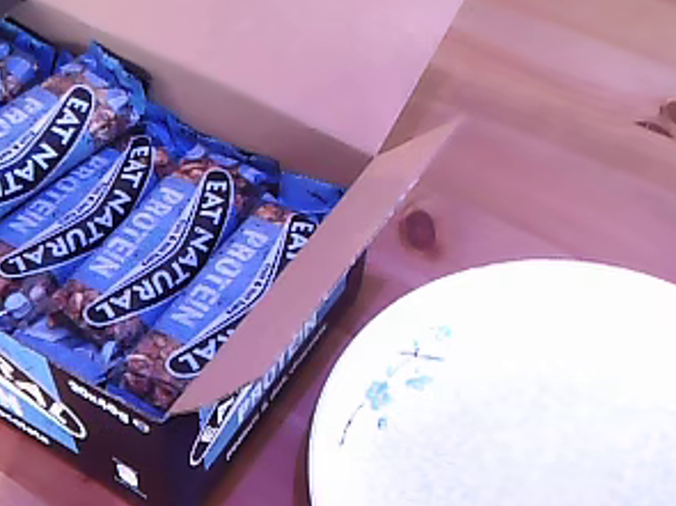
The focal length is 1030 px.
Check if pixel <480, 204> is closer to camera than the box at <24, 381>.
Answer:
Nope.
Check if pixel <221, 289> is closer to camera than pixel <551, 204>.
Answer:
Yep.
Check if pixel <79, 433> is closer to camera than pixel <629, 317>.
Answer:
Yep.
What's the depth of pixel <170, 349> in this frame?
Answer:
38.1 cm.
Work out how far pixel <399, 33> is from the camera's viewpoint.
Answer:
41.5 cm.
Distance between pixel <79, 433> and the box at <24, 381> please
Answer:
2.9 cm.
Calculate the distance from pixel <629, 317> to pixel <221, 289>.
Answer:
16.6 cm.
